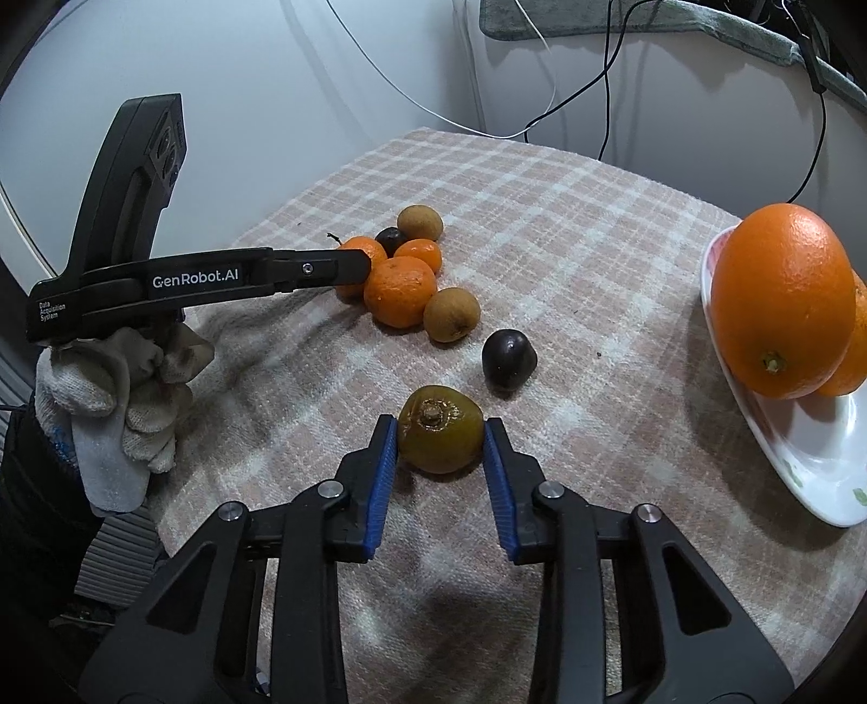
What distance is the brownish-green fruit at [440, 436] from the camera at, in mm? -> approximately 106 millimeters
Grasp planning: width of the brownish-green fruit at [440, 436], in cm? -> approximately 3.0 centimeters
